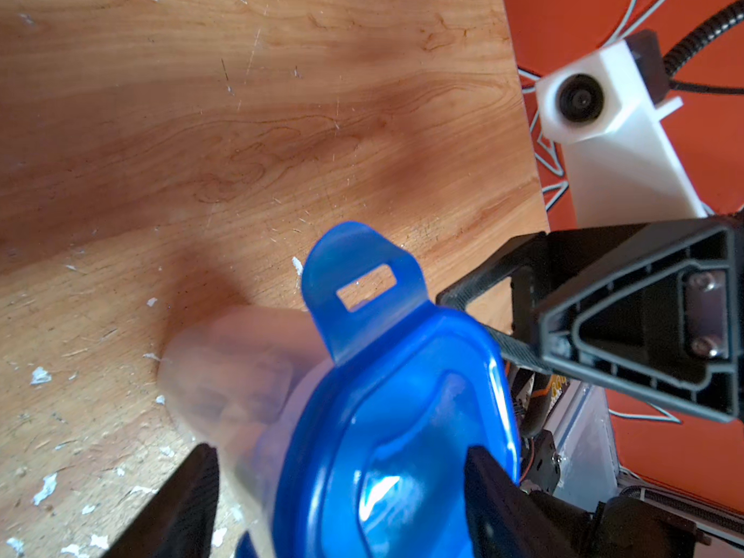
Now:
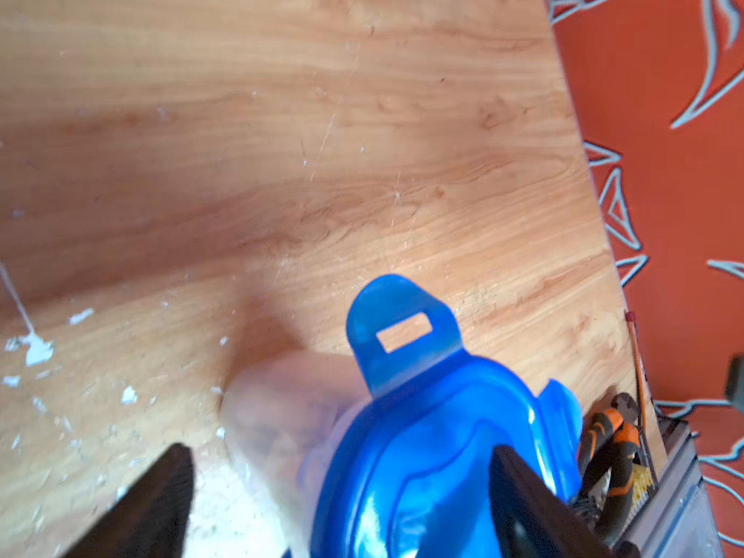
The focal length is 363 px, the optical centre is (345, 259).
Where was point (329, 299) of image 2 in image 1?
[270, 245]
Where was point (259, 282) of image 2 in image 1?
[188, 232]
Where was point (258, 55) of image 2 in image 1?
out of view
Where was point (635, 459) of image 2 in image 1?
hidden
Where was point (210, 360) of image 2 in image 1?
[138, 325]
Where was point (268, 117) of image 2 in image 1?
[176, 31]
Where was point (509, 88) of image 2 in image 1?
[449, 4]
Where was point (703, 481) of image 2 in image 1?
hidden
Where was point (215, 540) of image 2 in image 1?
hidden
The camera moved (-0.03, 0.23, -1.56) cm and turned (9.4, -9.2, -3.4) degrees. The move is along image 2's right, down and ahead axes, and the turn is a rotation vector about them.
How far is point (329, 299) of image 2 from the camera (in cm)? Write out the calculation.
Match in image 1: (270, 245)
Lens distortion: small
Corrected for the turn = (270, 245) rotated by (-9.4, 9.2, 3.4) degrees = (328, 302)
Disparity in y = 302 − 299 = 3 px, too small to triangulate
Depth ≈ 24.3 cm
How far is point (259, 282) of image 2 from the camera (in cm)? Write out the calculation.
Match in image 1: (188, 232)
Lens distortion: small
Corrected for the turn = (188, 232) rotated by (-9.4, 9.2, 3.4) degrees = (253, 285)
Disparity in x = 253 − 259 = -6 px, too small to triangulate
Depth ≈ 22.1 cm
